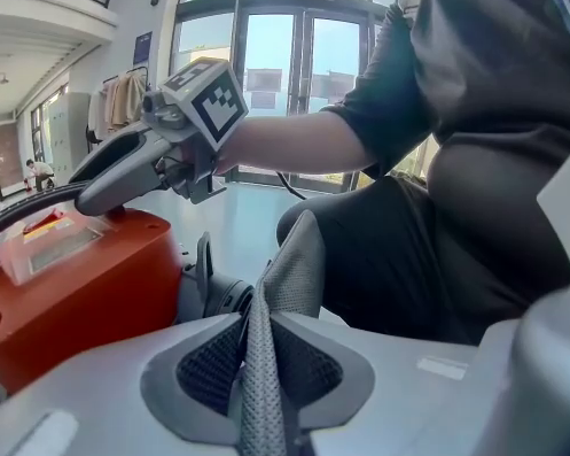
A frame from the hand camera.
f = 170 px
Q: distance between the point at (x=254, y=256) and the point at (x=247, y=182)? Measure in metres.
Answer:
About 1.52 metres.
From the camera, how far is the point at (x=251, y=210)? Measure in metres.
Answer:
About 1.47 metres.
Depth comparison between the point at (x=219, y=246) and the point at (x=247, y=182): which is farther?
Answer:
The point at (x=247, y=182).
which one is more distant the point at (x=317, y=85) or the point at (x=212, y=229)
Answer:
The point at (x=317, y=85).
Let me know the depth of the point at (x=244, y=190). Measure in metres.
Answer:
About 1.94 metres.
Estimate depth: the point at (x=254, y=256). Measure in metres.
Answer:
About 0.94 metres.
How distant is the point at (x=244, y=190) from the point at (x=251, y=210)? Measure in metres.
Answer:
About 0.59 metres.
